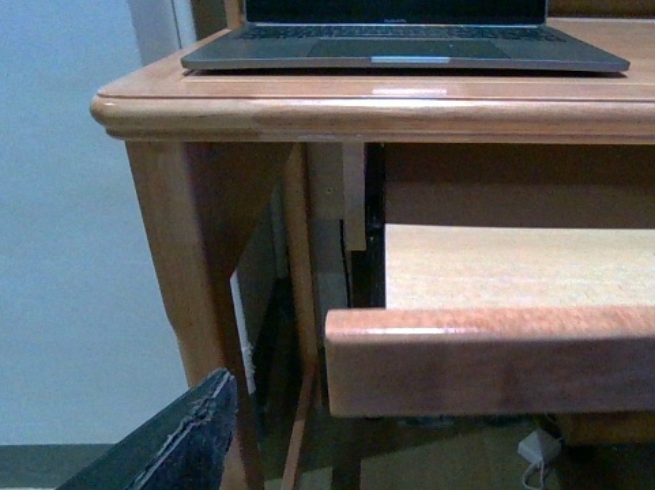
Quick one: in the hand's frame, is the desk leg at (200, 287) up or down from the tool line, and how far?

11.7 centimeters down

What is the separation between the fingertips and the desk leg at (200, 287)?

30.0 centimeters

